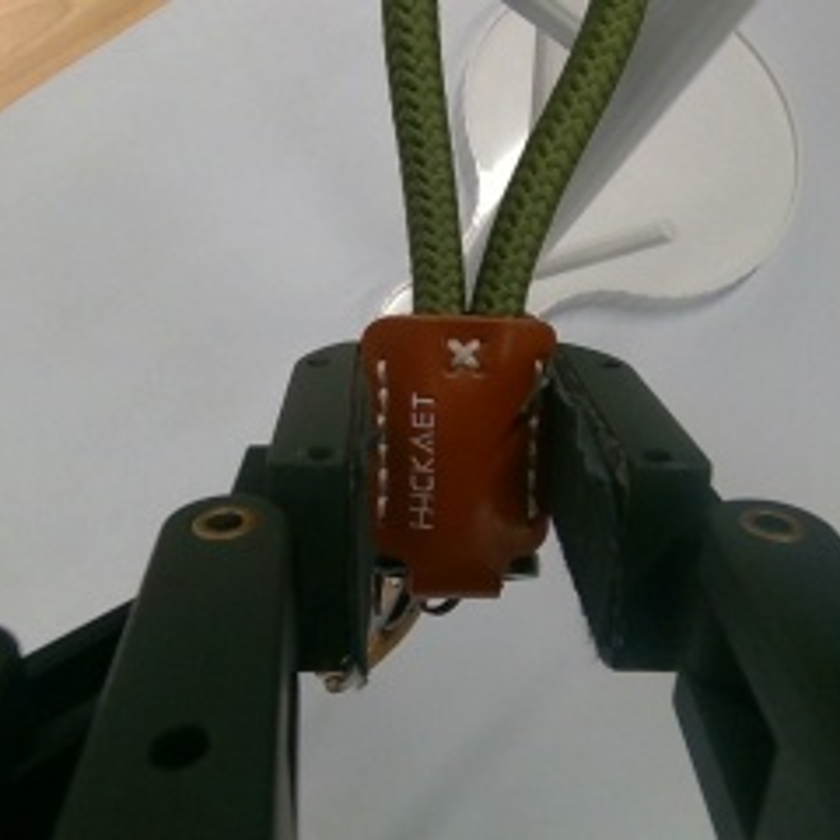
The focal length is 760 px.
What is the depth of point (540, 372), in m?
0.094
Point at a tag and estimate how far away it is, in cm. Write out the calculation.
Position in the image: (453, 369)
Edges: (458, 316), (458, 596)
Size in pixels = 596 - 316 = 280 px
Physical size ≈ 3.5 cm
Depth = focal length · physical size / size in pixels = 760 · 3.5 / 280 = 9.5 cm
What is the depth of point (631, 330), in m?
0.343
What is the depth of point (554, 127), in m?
0.093
